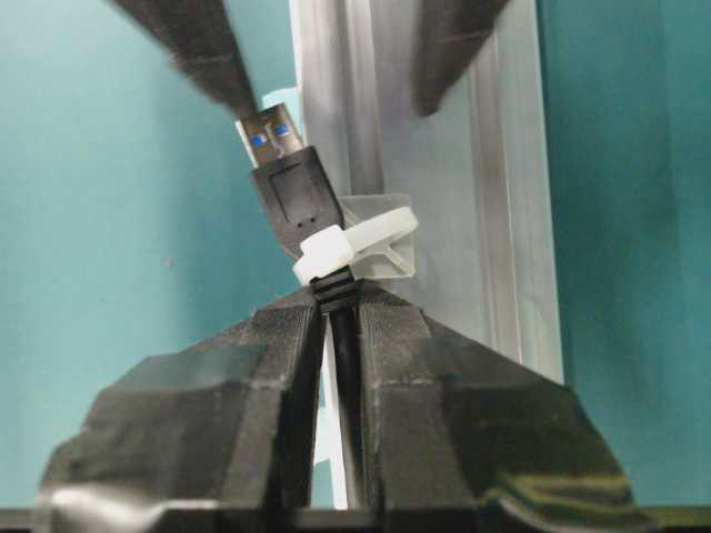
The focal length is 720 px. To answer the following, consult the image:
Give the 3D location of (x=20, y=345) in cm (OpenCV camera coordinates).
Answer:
(-9.5, 2.0, 20.7)

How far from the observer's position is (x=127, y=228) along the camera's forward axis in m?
0.207

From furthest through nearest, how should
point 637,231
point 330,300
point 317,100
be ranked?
point 637,231
point 317,100
point 330,300

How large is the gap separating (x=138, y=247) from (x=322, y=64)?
7.4 cm

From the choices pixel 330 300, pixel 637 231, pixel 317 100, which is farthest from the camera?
pixel 637 231

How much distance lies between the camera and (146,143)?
0.206m

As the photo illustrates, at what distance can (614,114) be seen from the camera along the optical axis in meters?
0.207

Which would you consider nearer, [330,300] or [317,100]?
[330,300]

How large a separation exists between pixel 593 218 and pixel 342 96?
0.082 m

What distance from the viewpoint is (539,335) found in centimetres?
18.4

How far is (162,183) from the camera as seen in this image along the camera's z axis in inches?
8.12

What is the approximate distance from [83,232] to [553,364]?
0.135 meters

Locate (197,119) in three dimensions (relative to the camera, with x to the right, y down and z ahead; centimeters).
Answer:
(-4.4, -4.5, 20.5)

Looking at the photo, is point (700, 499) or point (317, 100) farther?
point (700, 499)

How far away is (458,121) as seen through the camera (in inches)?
7.38

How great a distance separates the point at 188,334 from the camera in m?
0.208

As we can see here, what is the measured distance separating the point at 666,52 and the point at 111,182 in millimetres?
163

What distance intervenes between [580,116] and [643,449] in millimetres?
99

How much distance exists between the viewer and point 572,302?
21.0cm

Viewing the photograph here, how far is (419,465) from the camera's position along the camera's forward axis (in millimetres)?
64

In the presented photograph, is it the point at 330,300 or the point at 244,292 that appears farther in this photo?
the point at 244,292

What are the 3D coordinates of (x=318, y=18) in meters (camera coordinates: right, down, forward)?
(-0.008, -0.067, 0.186)
